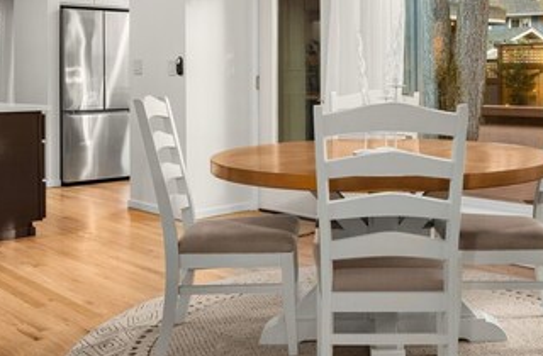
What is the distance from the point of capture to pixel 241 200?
248 inches

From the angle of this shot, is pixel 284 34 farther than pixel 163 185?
Yes

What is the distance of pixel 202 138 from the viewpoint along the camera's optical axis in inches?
238

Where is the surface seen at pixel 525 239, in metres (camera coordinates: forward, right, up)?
(2.80, 0.96, -0.24)

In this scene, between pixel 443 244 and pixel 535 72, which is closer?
pixel 443 244

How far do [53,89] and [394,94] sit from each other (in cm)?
533

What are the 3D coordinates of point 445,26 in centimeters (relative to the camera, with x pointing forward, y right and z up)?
(480, 113, 99)

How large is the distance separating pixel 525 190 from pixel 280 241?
2271 mm

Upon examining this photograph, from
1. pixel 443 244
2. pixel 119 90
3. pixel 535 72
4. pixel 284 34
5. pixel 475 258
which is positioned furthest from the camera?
pixel 119 90

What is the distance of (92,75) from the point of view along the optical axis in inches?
306

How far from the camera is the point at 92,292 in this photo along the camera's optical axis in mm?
4067

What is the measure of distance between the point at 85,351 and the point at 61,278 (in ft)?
4.09

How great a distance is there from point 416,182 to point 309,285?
1.60 metres

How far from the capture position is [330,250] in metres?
2.32

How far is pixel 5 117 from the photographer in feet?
17.7

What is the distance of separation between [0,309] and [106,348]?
88cm

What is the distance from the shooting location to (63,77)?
7.67m

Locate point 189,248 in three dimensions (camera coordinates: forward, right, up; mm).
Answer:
(2951, -303, -262)

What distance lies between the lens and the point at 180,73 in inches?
235

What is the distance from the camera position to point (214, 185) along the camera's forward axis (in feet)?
20.2

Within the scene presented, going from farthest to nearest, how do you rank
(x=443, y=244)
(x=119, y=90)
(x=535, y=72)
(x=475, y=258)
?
(x=119, y=90), (x=535, y=72), (x=475, y=258), (x=443, y=244)

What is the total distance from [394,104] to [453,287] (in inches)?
23.5

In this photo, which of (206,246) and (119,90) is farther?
(119,90)
